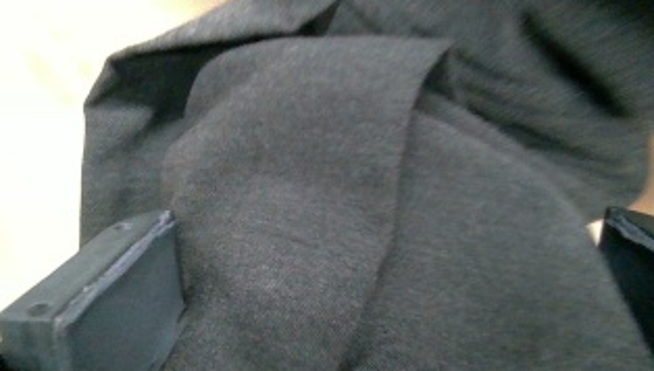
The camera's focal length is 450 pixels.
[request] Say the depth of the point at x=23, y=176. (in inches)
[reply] It's roughly 5.8 in from the lens.
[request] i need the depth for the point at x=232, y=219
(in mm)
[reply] It's 86 mm away.
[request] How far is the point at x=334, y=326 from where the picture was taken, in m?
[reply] I'd estimate 0.075 m.
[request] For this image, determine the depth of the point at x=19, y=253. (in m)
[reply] Looks like 0.139 m.
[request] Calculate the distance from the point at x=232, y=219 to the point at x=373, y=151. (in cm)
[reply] Around 3.0 cm.
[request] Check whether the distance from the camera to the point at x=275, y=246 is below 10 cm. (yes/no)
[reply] yes
